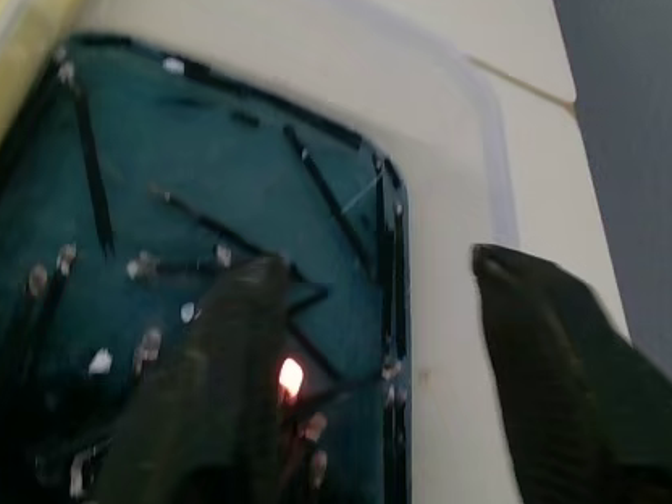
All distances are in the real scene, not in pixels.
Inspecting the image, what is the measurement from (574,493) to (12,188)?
0.131 metres

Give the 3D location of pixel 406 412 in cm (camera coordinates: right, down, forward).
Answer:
(1.9, 4.3, 17.5)

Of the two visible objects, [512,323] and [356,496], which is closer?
[512,323]

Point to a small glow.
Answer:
(291, 377)

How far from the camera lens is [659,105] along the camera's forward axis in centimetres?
36.3

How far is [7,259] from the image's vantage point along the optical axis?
0.138 meters

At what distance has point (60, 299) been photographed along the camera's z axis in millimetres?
142

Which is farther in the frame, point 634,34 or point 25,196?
point 634,34

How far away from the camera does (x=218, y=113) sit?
0.182 metres

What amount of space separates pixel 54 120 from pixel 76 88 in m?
0.012

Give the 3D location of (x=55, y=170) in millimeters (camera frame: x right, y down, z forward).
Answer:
(-68, -20, 150)

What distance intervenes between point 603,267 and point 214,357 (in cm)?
22.9

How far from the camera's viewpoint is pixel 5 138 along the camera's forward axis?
14.9 cm

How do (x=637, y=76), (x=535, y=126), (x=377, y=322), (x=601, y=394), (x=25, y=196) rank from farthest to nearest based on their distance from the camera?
(x=637, y=76)
(x=535, y=126)
(x=377, y=322)
(x=25, y=196)
(x=601, y=394)

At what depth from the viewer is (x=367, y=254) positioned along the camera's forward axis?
7.46 inches

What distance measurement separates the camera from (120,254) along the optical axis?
6.00 inches

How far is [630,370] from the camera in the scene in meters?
0.071

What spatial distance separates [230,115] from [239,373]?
5.05 inches
